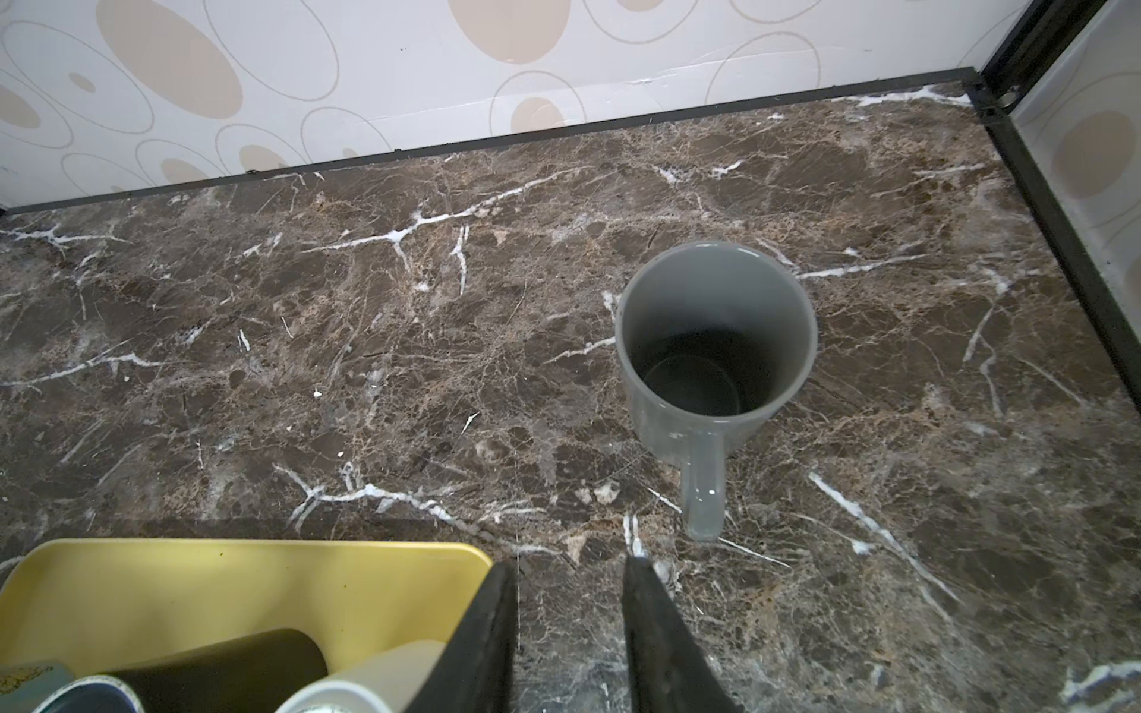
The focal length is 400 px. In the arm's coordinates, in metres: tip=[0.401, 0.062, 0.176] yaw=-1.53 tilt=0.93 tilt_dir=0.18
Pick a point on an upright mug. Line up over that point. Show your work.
Upright mug: at (716, 333)
Going straight down, the gripper lands at: (615, 567)
Offset right in the image ≈ 0.071 m
Offset up in the image ≈ 0.117 m
Image right, in the arm's axes = (cos(yaw), sin(yaw)) = (cos(-1.53), sin(-1.53)) = (0.041, -0.999)
Image up, in the arm's axes = (-sin(yaw), cos(yaw)) = (0.999, 0.041)
Move = offset right * image right + offset up * image up = 0.071 * (0.041, -0.999) + 0.117 * (0.999, 0.041) = (0.120, -0.066) m
New position = tip + move = (0.401, 0.062) + (0.120, -0.066) = (0.521, -0.004) m
Length of the move = sqrt(0.120^2 + (-0.066)^2) = 0.137 m
Lined up to begin with (within 0.02 m)? 0.137 >= 0.02, so no
